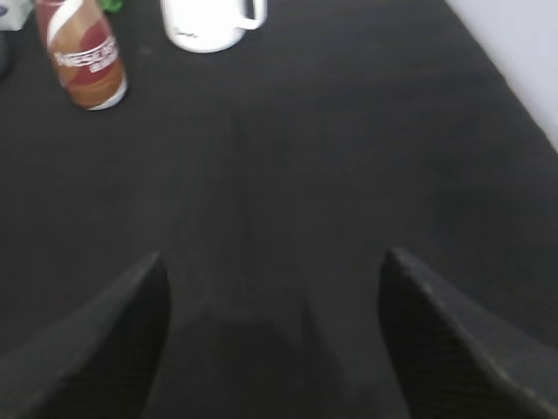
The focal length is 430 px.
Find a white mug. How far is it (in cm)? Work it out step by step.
Pixel: (198, 25)
Edges: (165, 26), (259, 26)
Apparent size = 259 - 165 = 94 px
Actual size ≈ 9.4 cm
Distance = focal length · actual size / apparent size = 430 · 9.4 / 94 = 43.0 cm
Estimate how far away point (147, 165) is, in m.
0.356
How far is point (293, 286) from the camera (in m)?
0.290
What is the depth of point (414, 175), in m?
0.345
